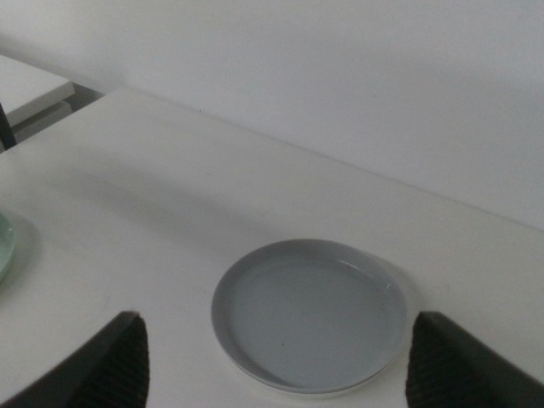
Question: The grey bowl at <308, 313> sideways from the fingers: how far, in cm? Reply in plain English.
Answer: Probably 4.5 cm to the right.

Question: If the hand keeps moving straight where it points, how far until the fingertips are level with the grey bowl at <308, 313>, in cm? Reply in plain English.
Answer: 34.5 cm ahead.

